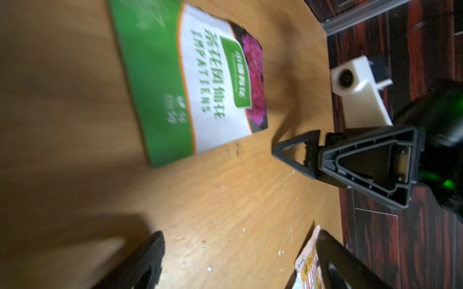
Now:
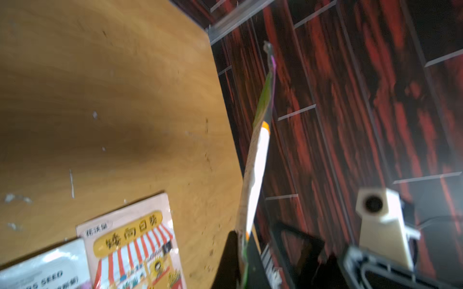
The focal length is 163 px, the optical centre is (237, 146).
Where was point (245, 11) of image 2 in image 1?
[382, 3]
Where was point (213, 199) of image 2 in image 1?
[331, 217]
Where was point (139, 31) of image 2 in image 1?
[301, 68]
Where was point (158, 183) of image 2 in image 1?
[314, 216]
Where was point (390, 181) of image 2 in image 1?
out of view
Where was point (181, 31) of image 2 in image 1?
[315, 45]
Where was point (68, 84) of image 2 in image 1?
[286, 153]
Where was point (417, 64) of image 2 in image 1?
out of view
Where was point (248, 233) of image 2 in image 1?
moved
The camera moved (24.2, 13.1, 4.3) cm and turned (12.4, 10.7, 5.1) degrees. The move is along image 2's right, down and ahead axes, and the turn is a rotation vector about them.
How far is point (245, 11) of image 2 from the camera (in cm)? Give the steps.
Match in image 1: (382, 3)
Lens distortion: small, but non-square pixels can throw off triangulation
Depth ~ 53.5 cm
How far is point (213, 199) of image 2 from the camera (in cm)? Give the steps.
Match in image 1: (331, 217)
Lens distortion: small, but non-square pixels can throw off triangulation
Depth ~ 38.2 cm
